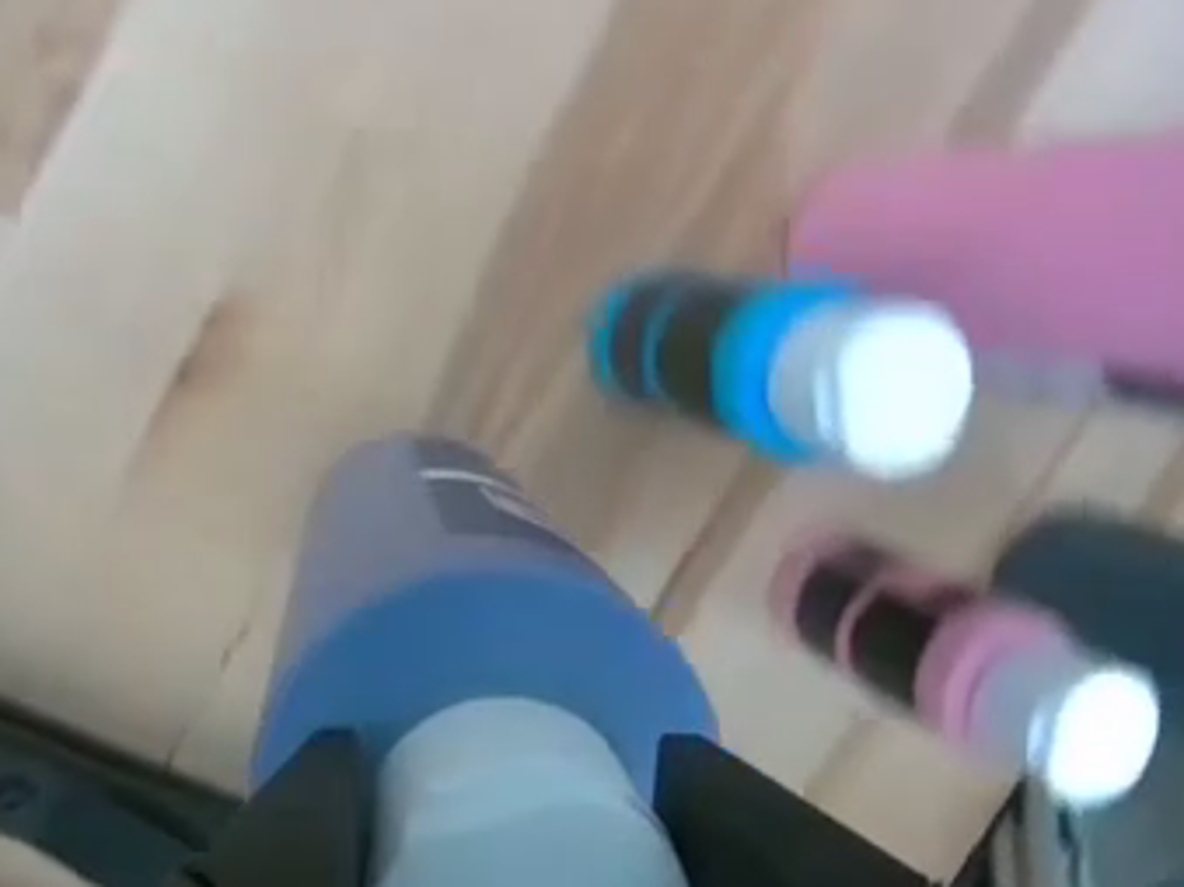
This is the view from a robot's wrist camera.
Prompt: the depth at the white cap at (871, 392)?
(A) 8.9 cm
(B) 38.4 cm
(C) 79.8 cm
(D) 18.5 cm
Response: D

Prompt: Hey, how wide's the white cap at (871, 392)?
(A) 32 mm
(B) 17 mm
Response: A

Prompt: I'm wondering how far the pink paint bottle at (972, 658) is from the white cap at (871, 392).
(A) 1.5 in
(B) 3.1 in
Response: B

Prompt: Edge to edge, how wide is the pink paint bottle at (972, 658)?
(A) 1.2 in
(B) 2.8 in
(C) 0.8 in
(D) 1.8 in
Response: A

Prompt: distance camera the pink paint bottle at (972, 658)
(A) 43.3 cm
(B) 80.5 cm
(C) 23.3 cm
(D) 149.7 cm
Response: C

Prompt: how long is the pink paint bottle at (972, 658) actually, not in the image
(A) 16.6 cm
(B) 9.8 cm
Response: B

